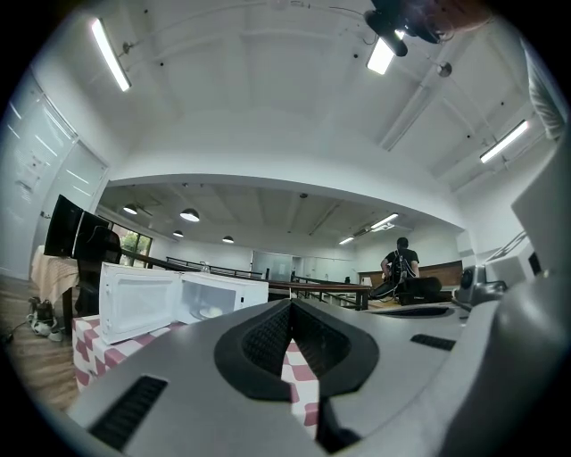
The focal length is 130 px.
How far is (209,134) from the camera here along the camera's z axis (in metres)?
1.736

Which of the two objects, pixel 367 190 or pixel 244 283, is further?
pixel 367 190

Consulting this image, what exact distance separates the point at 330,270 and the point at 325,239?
1207 mm

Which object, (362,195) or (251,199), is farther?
(251,199)

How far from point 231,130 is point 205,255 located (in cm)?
441.7

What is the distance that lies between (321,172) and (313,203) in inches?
87.93

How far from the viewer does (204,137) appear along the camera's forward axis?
1.715 meters

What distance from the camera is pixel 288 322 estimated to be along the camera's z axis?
0.321 feet

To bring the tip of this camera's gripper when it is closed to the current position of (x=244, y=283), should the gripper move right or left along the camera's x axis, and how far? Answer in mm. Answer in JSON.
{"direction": "left", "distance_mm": 200}

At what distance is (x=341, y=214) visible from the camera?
4145 millimetres

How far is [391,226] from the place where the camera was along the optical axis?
3.571 metres

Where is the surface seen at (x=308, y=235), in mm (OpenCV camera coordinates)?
(811, 145, 5094)

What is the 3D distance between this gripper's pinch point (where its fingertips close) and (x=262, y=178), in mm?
1618

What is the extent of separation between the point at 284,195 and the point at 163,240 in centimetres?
496.2

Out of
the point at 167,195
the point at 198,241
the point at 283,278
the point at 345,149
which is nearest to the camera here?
the point at 345,149

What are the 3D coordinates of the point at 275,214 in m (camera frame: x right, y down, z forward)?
(-0.412, -0.587, 4.665)

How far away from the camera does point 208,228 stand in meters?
4.853

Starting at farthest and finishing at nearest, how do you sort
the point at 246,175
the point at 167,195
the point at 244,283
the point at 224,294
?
the point at 167,195 → the point at 246,175 → the point at 224,294 → the point at 244,283

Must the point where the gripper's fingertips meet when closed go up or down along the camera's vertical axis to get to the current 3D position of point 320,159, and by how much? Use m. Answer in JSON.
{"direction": "up", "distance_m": 1.054}

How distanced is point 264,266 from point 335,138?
529.3cm

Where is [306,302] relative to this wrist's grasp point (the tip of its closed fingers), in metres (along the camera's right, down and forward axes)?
(0.008, 0.004, -0.009)

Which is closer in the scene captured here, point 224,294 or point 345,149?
point 224,294

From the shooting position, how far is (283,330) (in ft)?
0.296

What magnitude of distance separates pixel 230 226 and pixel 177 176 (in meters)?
3.617

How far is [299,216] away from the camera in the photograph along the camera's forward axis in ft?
15.140

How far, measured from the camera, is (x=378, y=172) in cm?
176.5

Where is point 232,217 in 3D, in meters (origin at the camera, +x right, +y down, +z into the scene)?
(-2.058, -0.532, 4.857)
